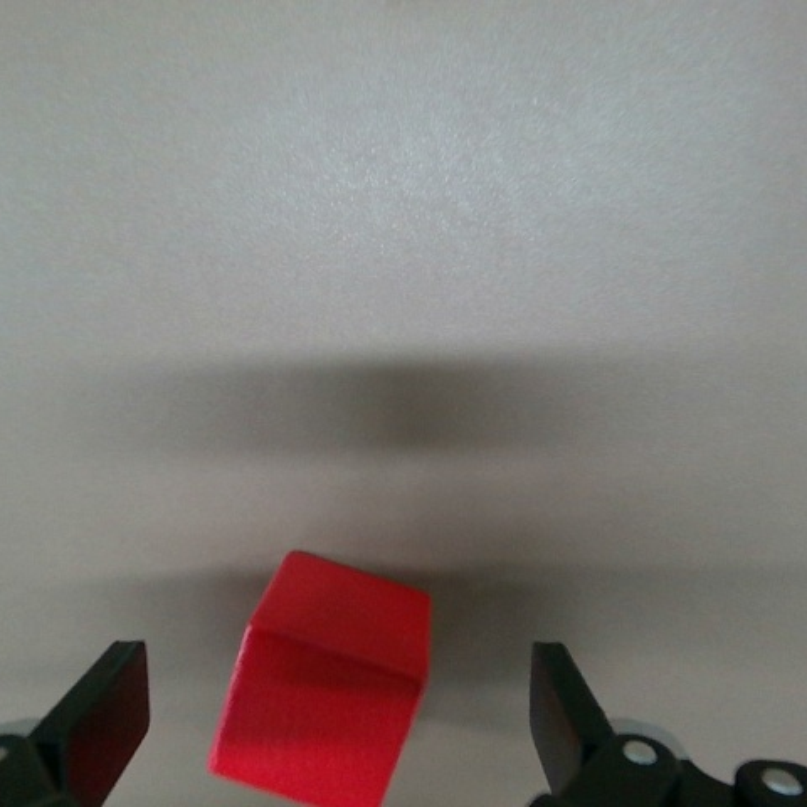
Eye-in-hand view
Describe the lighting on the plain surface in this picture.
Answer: The light is soft and uneven, with a brighter patch toward the top and blurry shadows lower down.
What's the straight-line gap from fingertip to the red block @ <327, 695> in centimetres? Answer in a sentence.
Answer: The Euclidean distance from the gripper fingertips to the red block @ <327, 695> is 1.2 cm.
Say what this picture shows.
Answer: A red block sits on a plain grey surface between the two black fingers of a gripper.
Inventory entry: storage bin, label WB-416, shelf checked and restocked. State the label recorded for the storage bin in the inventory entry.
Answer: The storage bin's label is WB-416.
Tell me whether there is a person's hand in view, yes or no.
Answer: No, there isn't one.
